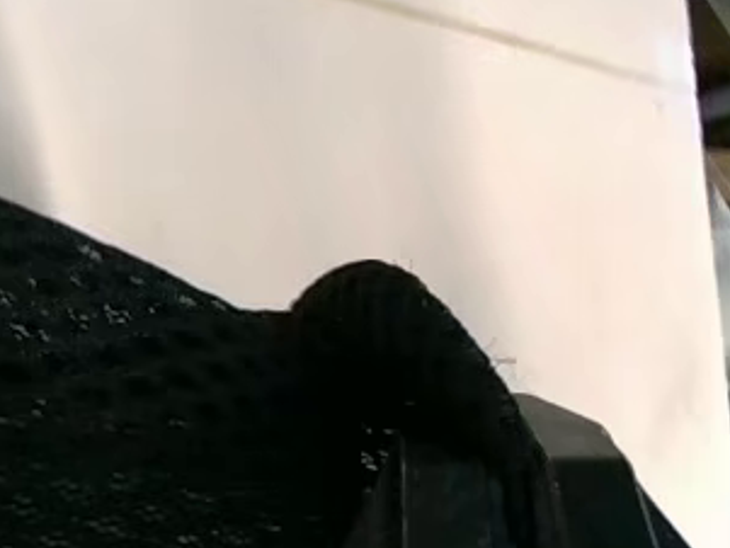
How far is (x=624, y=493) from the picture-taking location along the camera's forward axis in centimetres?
6.8

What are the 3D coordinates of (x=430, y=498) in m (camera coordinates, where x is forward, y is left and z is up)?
(0.069, -0.005, -0.016)

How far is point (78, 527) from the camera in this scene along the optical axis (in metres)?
0.09

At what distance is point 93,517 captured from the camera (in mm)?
92

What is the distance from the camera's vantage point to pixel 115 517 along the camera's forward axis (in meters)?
0.09

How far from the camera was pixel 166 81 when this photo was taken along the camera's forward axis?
19.9 cm

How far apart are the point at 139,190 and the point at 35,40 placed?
0.105 ft

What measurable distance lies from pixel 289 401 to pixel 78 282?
25mm

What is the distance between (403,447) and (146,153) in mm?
131

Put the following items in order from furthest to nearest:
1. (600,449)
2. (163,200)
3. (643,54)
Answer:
(643,54), (163,200), (600,449)

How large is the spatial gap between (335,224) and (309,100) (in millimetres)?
31

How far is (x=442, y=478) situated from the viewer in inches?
2.80

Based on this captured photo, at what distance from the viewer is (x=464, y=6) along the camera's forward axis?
0.32 meters

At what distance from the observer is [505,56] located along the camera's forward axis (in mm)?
344

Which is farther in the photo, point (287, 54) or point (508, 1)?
point (508, 1)

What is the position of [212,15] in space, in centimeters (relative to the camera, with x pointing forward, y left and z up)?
(21.5, 3.3, 5.5)

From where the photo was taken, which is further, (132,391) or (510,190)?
(510,190)

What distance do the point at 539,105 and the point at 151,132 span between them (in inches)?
8.17

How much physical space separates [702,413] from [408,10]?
34.1cm

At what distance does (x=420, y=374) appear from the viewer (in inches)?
3.15

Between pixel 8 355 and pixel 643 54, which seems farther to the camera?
pixel 643 54

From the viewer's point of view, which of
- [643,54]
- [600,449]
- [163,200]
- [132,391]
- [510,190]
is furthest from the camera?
[643,54]

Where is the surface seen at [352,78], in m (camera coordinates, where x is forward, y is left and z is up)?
(0.260, 0.003, 0.051)
